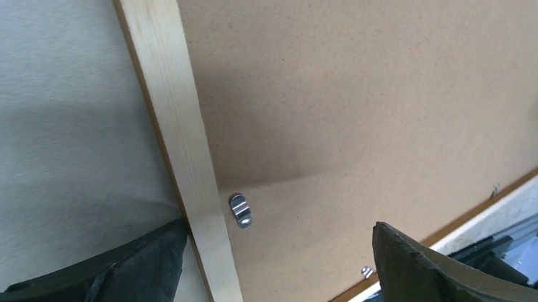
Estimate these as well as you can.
| the small metal clip at (239, 205) left-right offset from the jaws | Left: 21 mm |
| TCP approach offset of the small metal clip at (239, 205) | 14 mm |
